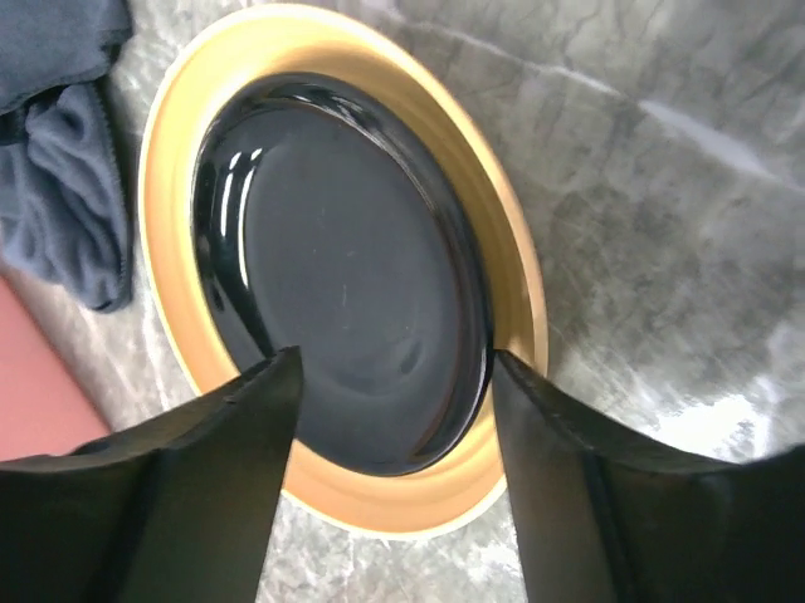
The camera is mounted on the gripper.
how much to nudge the hand left or right for the tan plate located at (260, 40)
Answer: Left by 4.5 centimetres.
Quick one: lateral offset from the jaws to the glossy black plate located at (336, 248)?
Answer: Left by 2.2 centimetres.
Give the depth of the glossy black plate located at (336, 248) relative to the camera.
Answer: Roughly 17.7 centimetres.
what sideways move puts the gripper in line with the grey cloth located at (63, 207)?
Answer: Left by 19.7 centimetres.
Would a 20 centimetres advance of the TCP along its approach vector fall short of the grey cloth located at (63, 207)? (Y/N)
Answer: N.
Distance the end effector must still advance to draw level with the tan plate located at (260, 40)?
Answer: Roughly 8.6 centimetres.
